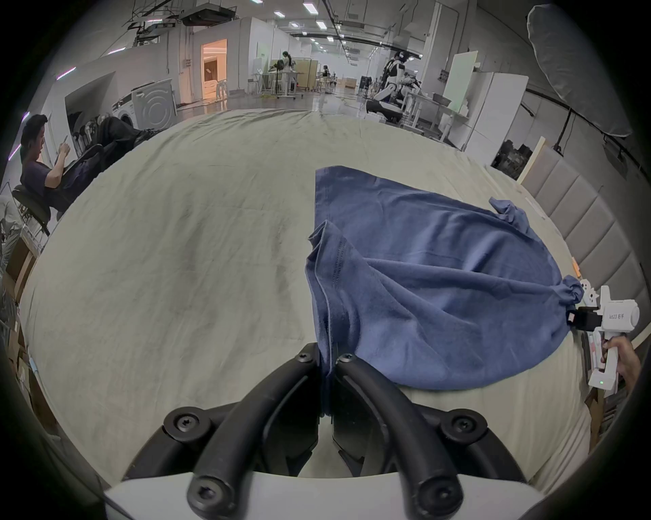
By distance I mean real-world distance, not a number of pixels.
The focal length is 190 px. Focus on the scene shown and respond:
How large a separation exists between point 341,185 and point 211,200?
19.9 cm

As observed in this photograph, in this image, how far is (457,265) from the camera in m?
0.208

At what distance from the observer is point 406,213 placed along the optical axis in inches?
9.90

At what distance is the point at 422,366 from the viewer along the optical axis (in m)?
0.125

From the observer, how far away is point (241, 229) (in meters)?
0.215

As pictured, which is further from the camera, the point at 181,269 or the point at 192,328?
the point at 181,269

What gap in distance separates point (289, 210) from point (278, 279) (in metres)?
0.103

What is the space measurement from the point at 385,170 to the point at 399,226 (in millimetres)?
190

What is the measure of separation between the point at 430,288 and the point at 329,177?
8.78 inches

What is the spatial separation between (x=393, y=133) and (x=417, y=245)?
618 mm

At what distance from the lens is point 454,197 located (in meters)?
0.347

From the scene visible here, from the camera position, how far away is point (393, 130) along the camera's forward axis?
631mm

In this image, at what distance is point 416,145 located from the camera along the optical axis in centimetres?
54.8

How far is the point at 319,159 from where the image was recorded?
1.142 ft

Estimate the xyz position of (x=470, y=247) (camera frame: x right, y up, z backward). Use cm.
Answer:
(21.2, 1.9, -23.1)

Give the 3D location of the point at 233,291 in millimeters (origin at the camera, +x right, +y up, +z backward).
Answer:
(-87, -29, -169)

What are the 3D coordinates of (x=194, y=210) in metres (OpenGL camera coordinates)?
(-0.187, 0.072, -0.227)

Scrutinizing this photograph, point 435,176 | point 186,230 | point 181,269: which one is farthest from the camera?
point 435,176

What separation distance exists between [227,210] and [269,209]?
58 mm

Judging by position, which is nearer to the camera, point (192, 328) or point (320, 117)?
point (192, 328)

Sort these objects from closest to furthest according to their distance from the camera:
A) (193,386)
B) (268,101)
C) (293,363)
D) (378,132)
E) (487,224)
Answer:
(293,363) < (193,386) < (487,224) < (378,132) < (268,101)

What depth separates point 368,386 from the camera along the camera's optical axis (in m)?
0.066

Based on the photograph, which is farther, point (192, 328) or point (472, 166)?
point (472, 166)
